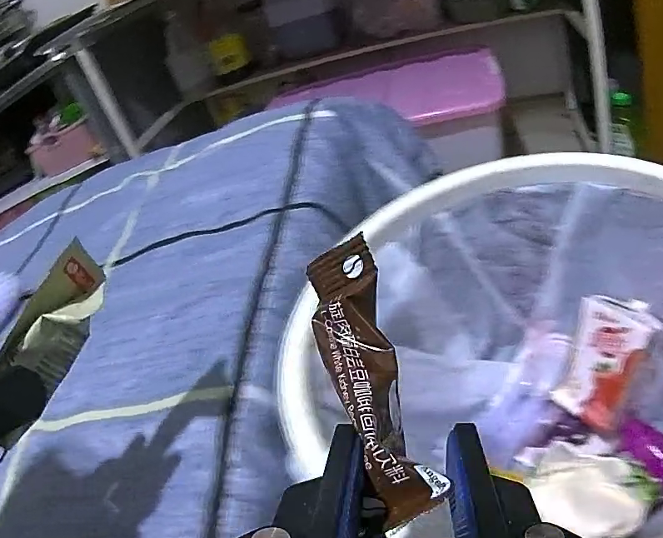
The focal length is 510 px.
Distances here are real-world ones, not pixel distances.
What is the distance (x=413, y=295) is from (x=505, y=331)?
96 mm

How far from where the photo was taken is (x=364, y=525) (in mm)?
101

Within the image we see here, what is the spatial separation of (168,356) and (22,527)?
12.7cm

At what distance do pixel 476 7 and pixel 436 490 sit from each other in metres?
1.145

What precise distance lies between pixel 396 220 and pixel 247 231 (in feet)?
0.345

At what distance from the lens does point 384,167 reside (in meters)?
0.482

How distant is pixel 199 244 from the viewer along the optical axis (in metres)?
0.351

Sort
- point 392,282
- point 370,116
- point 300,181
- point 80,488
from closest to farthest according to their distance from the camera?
point 80,488
point 392,282
point 300,181
point 370,116

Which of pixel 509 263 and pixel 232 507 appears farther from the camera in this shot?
pixel 509 263

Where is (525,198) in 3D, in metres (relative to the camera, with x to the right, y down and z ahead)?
(0.116, -0.044, 0.291)

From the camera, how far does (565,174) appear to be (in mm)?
275

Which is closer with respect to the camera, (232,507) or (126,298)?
(232,507)

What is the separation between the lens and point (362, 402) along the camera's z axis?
119mm

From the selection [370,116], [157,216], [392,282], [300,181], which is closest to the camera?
[392,282]

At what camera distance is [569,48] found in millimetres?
1111

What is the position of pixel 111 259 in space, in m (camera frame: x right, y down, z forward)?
(-0.182, -0.011, 0.395)

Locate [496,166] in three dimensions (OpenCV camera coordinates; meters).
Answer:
(0.097, -0.063, 0.291)

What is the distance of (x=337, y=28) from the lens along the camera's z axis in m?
1.143

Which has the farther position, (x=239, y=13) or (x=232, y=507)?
(x=239, y=13)

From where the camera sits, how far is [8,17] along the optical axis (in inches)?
49.31

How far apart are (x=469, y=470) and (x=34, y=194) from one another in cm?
145.3

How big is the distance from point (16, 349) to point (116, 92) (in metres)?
1.089

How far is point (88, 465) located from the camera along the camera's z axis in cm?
22.5
